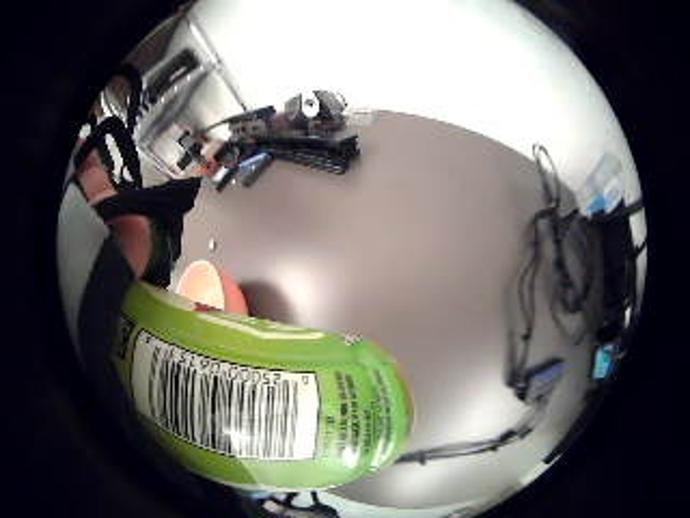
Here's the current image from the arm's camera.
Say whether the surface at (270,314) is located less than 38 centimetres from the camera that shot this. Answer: yes
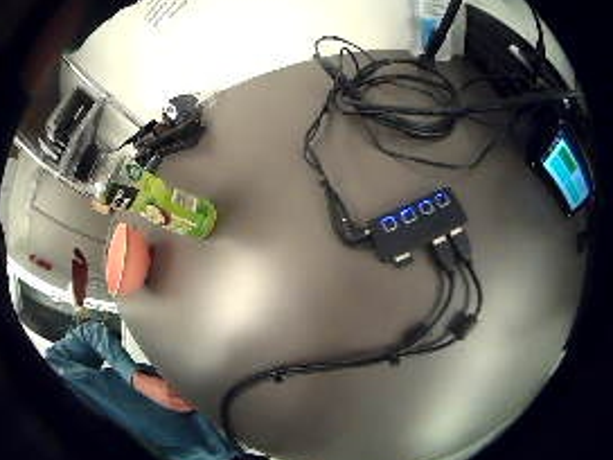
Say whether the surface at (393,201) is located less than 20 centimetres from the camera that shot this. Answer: yes
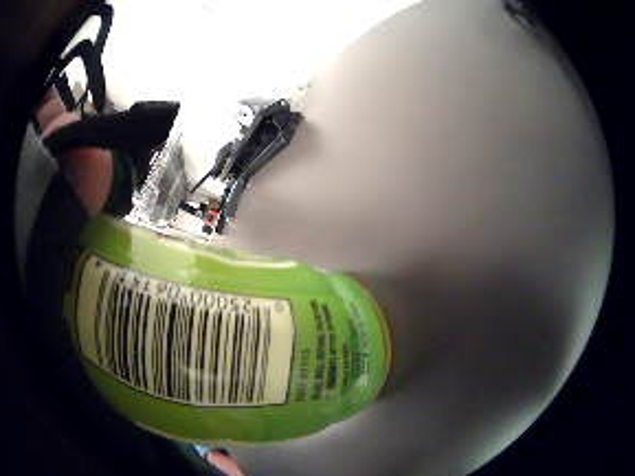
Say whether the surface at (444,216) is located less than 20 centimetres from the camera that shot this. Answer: yes
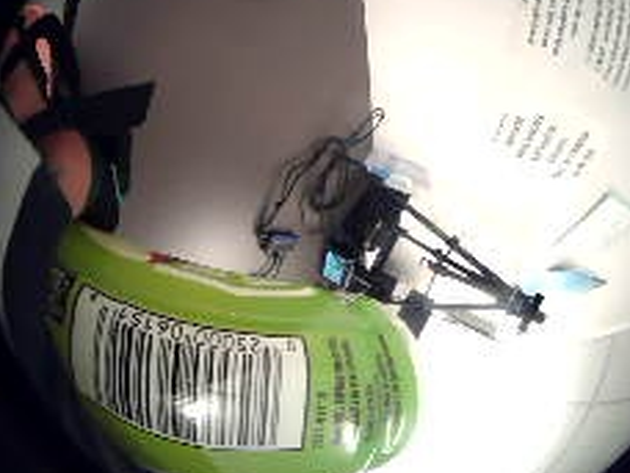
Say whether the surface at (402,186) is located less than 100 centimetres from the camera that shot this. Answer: yes
